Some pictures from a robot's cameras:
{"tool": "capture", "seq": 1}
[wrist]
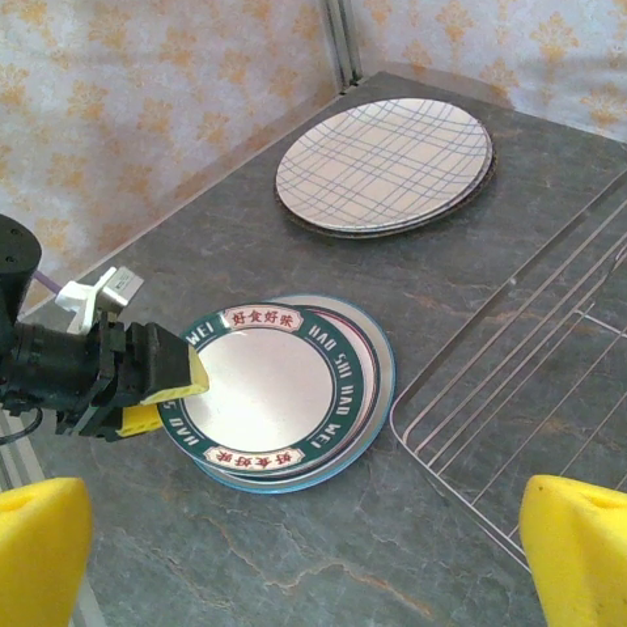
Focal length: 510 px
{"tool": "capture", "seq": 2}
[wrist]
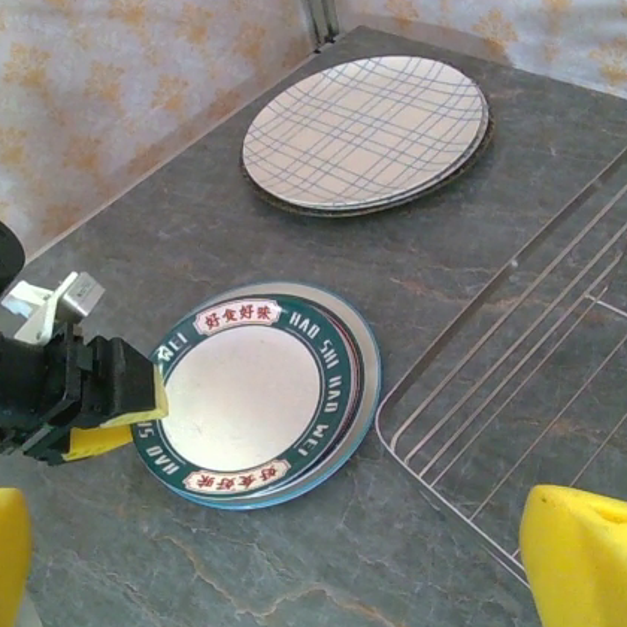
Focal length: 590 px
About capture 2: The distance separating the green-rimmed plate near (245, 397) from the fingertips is 38.1 centimetres.
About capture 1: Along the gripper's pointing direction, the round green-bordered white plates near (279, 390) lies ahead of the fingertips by 31.5 centimetres.
